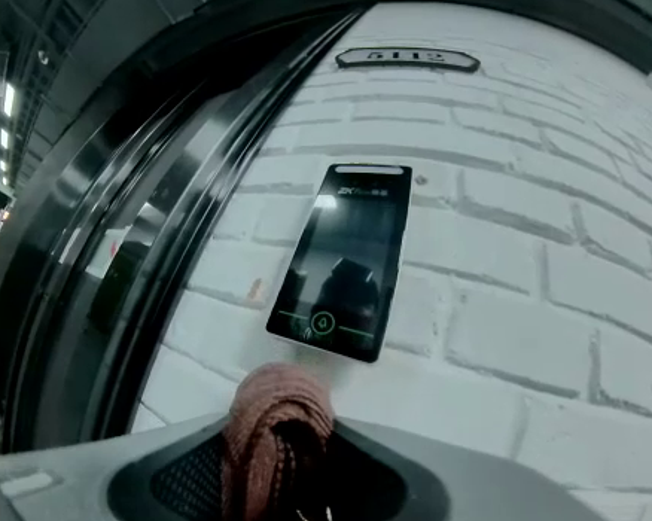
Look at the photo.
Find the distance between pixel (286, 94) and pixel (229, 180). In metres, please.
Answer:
Just about 0.207 metres.
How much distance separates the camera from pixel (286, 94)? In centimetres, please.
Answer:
Pixel (286, 94) sits about 33.5 centimetres away.
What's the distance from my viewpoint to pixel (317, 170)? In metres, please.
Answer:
0.241 metres, roughly.
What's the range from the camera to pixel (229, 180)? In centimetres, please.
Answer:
It's roughly 24.4 centimetres from the lens.
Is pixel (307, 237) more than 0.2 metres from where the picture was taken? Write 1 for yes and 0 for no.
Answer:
0
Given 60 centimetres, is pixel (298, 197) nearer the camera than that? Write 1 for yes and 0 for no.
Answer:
1
